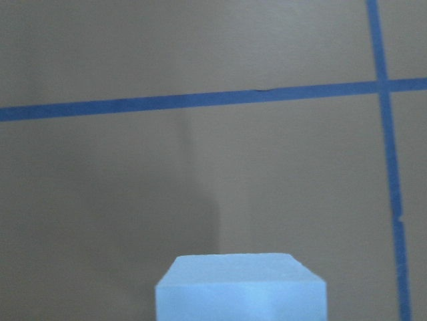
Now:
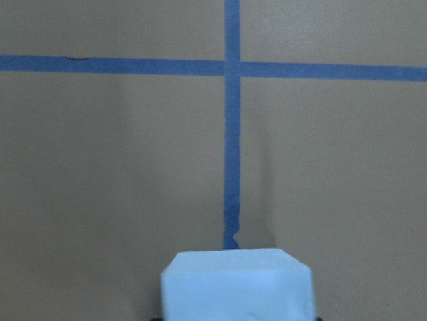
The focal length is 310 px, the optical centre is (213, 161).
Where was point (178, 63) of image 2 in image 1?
[342, 86]
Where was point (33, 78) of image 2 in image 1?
[231, 109]
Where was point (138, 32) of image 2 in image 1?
[307, 64]
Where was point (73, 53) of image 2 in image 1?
[259, 86]
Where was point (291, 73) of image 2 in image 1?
out of view
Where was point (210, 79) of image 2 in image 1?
[367, 97]
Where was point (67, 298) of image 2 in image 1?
hidden
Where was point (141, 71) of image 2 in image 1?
[315, 95]
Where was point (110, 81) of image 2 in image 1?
[291, 106]
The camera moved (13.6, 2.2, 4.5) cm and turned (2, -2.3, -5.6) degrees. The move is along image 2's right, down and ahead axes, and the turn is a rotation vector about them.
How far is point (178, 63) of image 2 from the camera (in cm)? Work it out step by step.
Same point in image 1: (342, 86)
Lens distortion: small
Without the rotation = (342, 86) rotated by (-2, 2.3, 5.6) degrees = (362, 110)
Shift in x = 362 − 178 = 184 px
Pixels from centre = 362 − 213 = 149 px
Depth = (focal length × move right − pixels from centre × move ahead) ÷ shift = (310 × 13.6 − 149 × 4.5) ÷ 184 = (4216 − 670.5) ÷ 184 = 3545.5 ÷ 184 = 19.3 cm
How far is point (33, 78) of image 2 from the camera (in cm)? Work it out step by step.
Same point in image 1: (231, 109)
Lens distortion: small
Without the rotation = (231, 109) rotated by (-2, 2.3, 5.6) degrees = (248, 122)
Shift in x = 248 − 33 = 215 px
Pixels from centre = 248 − 213 = 35 px
Depth = (focal length × move right − pixels from centre × move ahead) ÷ shift = (310 × 13.6 − 35 × 4.5) ÷ 215 = (4216 − 157.5) ÷ 215 = 4058.5 ÷ 215 = 18.9 cm
